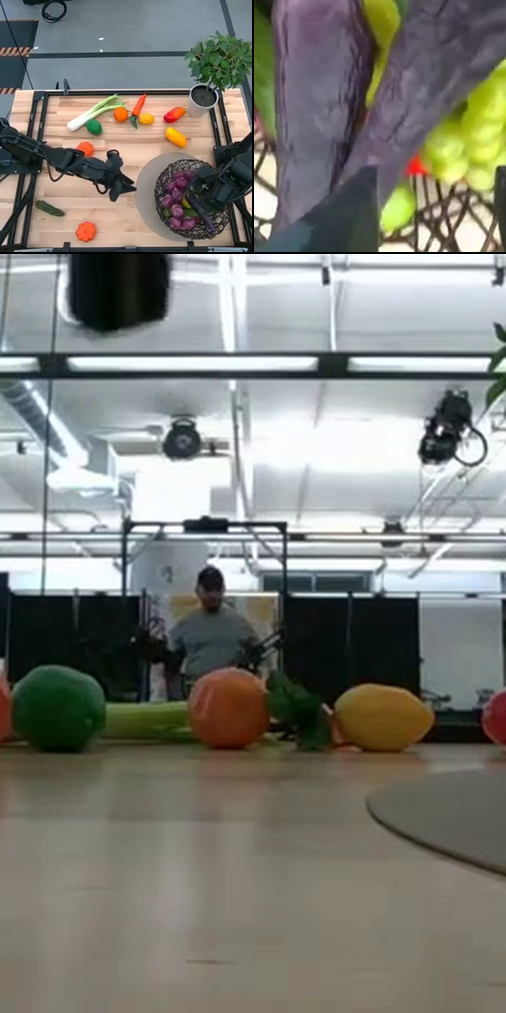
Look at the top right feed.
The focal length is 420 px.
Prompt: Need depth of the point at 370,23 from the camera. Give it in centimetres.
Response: Approximately 14.1cm

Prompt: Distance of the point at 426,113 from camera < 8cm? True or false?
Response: False

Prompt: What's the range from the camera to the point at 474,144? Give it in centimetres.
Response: Approximately 17.8cm

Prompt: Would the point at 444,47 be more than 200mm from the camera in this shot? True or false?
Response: False

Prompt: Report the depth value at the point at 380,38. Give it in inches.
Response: Approximately 5.7in

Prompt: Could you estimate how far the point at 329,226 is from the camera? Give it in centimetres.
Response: Approximately 7.3cm

